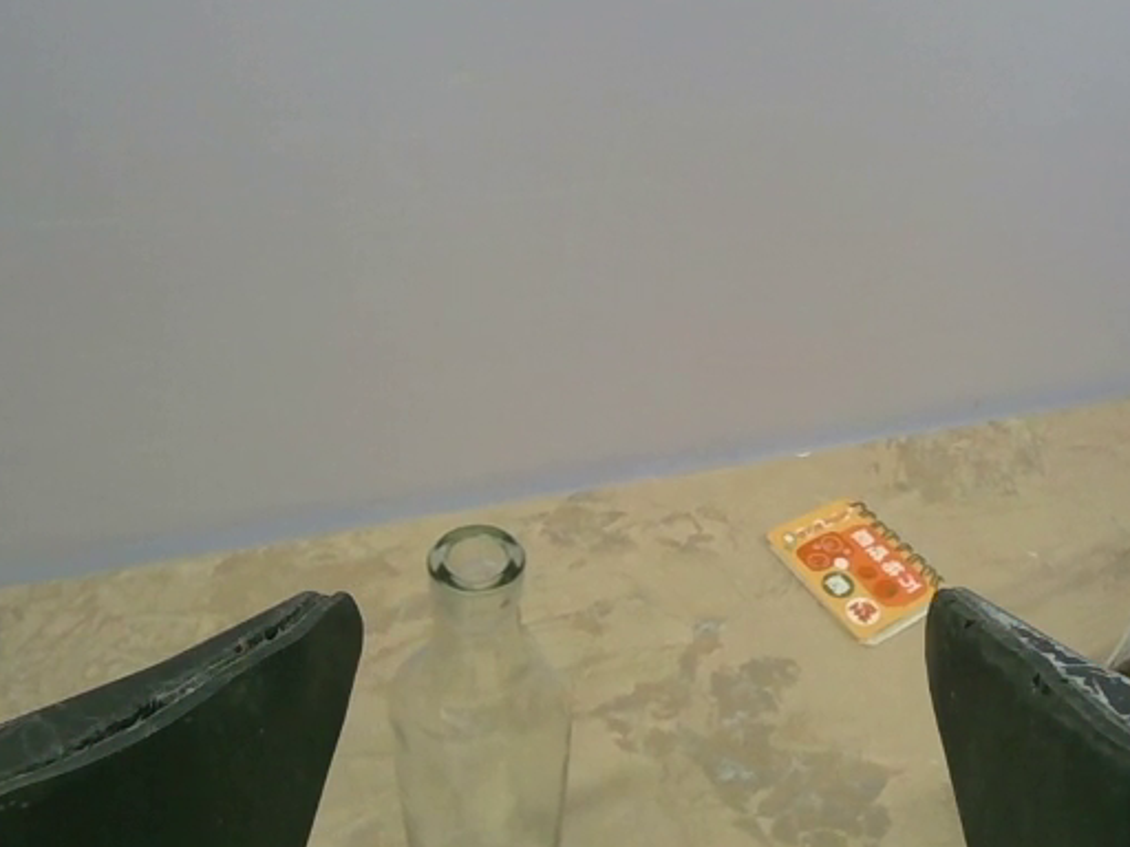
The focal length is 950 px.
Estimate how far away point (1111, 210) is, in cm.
71.3
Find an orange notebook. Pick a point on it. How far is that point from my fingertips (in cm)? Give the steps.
Where the fingertips would meet: at (637, 613), depth ≈ 14.8 cm
Orange notebook: at (857, 565), depth ≈ 65.2 cm
Forward = object depth - fingertip depth = 65.2 - 14.8 = 50.4 cm
Right of the fingertips ≈ 12.4 cm
Down from the fingertips ≈ 5.3 cm
Straight-line distance = sqrt(forward^2 + right^2 + down^2) = sqrt(50.4^2 + 12.4^2 + 5.3^2) = 52.2 cm
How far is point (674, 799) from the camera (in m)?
0.52
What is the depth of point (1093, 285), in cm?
76.4
